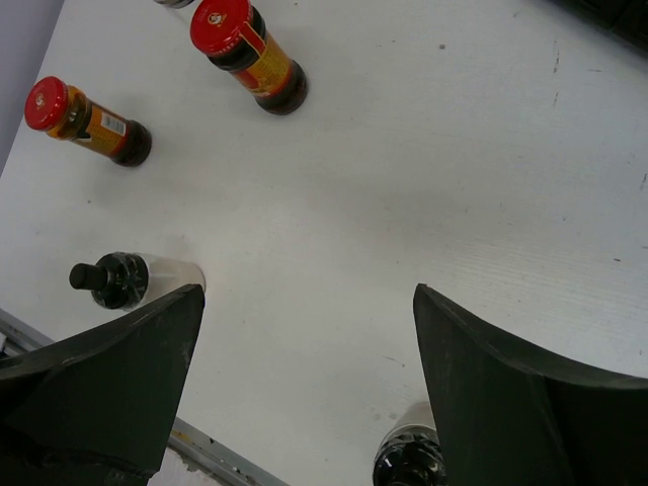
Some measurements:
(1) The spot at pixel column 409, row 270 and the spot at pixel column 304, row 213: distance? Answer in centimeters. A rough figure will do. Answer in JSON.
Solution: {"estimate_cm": 14}
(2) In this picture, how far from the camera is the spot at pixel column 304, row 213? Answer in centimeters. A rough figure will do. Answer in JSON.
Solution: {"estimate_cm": 45}
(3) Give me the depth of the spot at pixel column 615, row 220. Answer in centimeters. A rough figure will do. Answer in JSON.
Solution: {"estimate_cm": 33}
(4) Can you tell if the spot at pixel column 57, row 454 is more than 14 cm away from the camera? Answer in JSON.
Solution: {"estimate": false}
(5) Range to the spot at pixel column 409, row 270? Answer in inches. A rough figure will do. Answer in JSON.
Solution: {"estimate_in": 15}
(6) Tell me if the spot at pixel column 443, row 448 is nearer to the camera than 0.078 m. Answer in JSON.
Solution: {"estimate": false}
